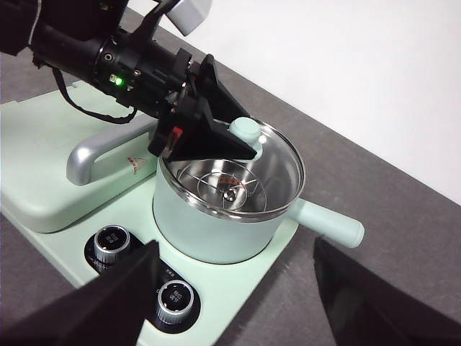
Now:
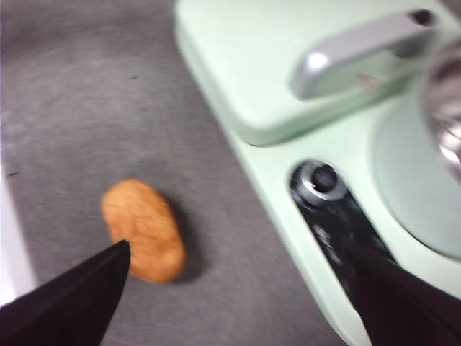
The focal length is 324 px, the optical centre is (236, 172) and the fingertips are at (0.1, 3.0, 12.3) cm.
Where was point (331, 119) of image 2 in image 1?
[118, 194]
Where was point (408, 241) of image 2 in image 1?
[190, 262]
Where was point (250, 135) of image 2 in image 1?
[40, 224]
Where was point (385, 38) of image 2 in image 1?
[131, 130]
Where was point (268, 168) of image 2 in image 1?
[64, 247]
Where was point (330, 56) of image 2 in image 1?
[90, 147]
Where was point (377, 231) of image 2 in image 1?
[167, 263]
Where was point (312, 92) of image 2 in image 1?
[89, 177]
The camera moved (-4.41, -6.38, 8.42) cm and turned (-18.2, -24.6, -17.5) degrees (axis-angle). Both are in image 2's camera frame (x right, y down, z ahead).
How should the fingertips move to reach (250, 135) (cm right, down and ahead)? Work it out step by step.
In image 1: (40, 224)
Lens distortion: small
With the camera's turn undone = (40, 224) rotated by (18.2, 24.6, 17.5) degrees = (205, 86)
Disparity in y = 86 − 135 = -49 px
Pixels from centre = 86 − 172 = -86 px
Depth = (focal length × move down − pixels from centre × move ahead) ÷ disparity = (324 × (-6.38) − (-86) × 8.42) ÷ (-49) = (-2067.12 − (-724.12)) ÷ (-49) = -1343 ÷ (-49) = 27.4 cm
Right of the camera = (x − centre x) × depth ÷ focal length = (250 − 236) × 27.4 ÷ 324 = 1.2 cm
Down from the camera = (y − centre y) × depth ÷ focal length = (135 − 172) × 27.4 ÷ 324 = -3.1 cm
Offset = (right, down, depth) − fingertips = (1.2, -3.1, 27.4) − (0.1, 3.0, 12.3) = (1.1, -6.1, 15.1) cm
Between the fingers? no
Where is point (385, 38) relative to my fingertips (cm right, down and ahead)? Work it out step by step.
In image 1: (131, 130)
Lens distortion: small
With the camera's turn undone = (131, 130) rotated by (18.2, 24.6, 17.5) degrees = (305, 10)
Disparity in x = 305 − 385 = -80 px
Pixels from centre = 305 − 236 = 69 px
Depth = (focal length × move right − pixels from centre × move ahead) ÷ disparity = (324 × (-4.41) − 69 × 8.42) ÷ (-80) = (-1428.84 − 580.98) ÷ (-80) = -2009.82 ÷ (-80) = 25.1 cm
Right of the camera ≈ 11.4 cm
Down from the camera ≈ -10.3 cm
Offset = (right, down, depth) − fingertips = (11.4, -10.3, 25.1) − (0.1, 3.0, 12.3) = (11.3, -13.3, 12.8) cm
Between the fingers? no
